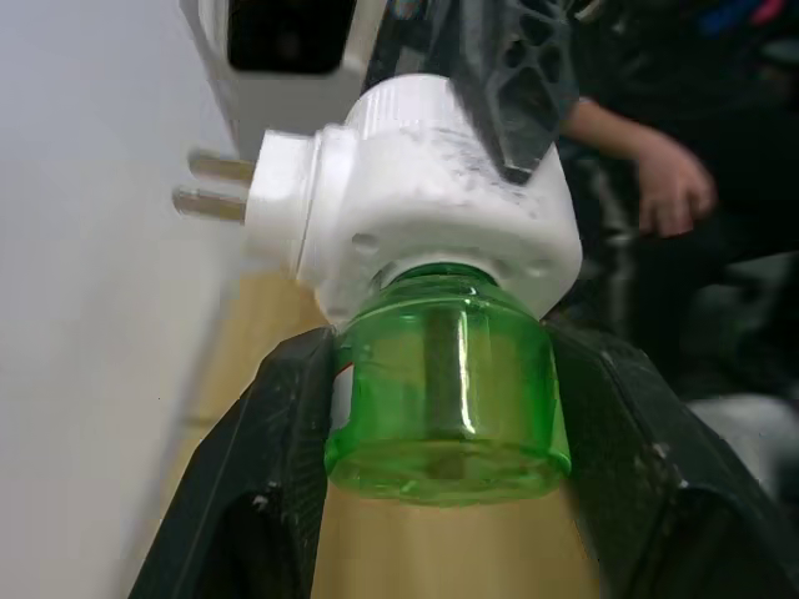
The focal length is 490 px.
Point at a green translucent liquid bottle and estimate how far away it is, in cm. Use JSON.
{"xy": [447, 417], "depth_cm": 7.1}
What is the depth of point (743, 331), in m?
0.832
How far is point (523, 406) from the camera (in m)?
0.075
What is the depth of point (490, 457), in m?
0.074
